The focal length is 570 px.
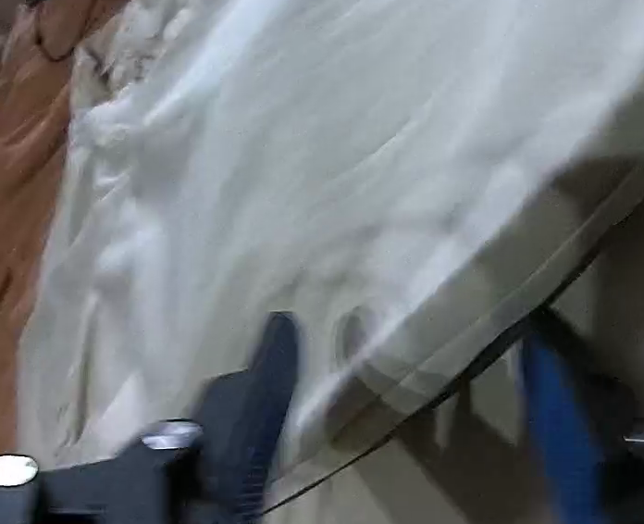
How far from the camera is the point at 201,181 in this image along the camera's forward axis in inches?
8.66

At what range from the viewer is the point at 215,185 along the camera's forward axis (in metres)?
0.209

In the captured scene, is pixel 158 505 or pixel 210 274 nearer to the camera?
pixel 158 505

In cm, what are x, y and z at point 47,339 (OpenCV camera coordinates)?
(-24.1, 7.4, 45.6)

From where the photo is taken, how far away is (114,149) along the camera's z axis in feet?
1.309

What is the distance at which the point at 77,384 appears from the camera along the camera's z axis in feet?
1.138

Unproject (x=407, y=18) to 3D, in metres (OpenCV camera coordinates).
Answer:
(0.026, -0.076, 0.165)

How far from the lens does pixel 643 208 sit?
106mm

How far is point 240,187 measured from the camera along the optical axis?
0.195 metres

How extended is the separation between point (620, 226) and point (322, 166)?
0.091 meters

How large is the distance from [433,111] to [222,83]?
110mm

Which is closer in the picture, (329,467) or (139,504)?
(139,504)

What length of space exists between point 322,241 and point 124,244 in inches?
8.58

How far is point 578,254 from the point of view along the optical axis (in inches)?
4.11

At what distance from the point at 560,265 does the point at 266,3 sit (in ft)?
0.581

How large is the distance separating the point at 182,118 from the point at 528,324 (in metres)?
0.193

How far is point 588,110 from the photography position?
0.101 m

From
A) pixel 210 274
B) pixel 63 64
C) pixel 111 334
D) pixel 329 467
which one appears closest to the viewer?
pixel 329 467

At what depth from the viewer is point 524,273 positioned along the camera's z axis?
107 millimetres

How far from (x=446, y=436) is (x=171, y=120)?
0.647 ft

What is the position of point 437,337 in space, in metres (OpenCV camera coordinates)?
(0.024, 0.016, 0.117)

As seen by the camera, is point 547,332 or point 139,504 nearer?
point 139,504

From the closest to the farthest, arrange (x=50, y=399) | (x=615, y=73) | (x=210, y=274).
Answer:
(x=615, y=73), (x=210, y=274), (x=50, y=399)
